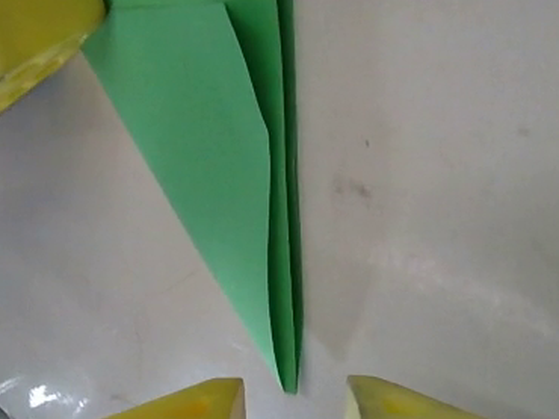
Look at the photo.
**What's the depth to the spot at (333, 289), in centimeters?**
approximately 14 cm

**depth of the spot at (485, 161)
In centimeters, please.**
approximately 11 cm

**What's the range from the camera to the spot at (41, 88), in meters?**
approximately 0.21 m

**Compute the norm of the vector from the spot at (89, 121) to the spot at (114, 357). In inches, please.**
approximately 3 in

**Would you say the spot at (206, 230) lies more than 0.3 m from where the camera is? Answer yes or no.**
no

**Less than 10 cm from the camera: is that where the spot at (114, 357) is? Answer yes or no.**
no

